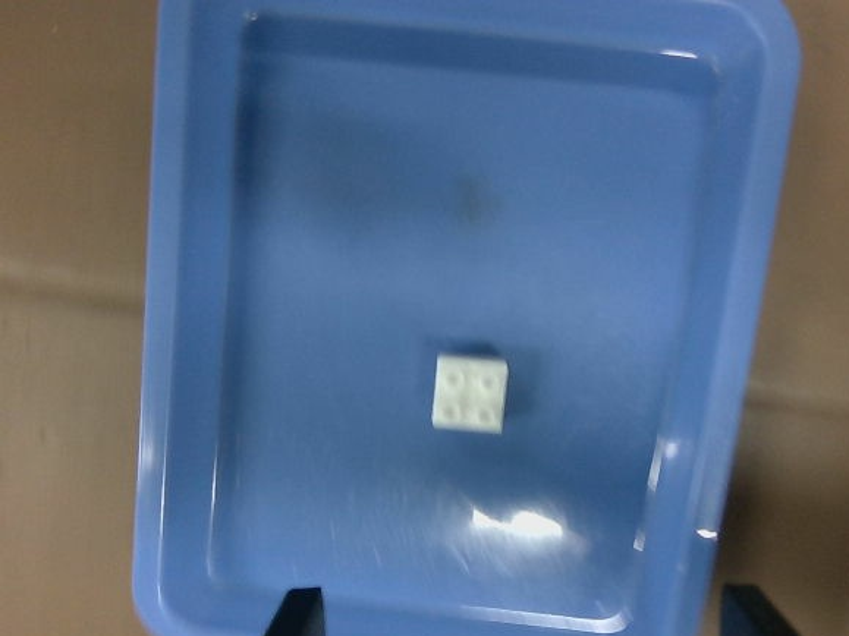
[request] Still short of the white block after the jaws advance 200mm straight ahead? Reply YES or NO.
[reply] NO
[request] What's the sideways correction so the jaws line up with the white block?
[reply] Left 14mm
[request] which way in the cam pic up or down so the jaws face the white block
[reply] Up
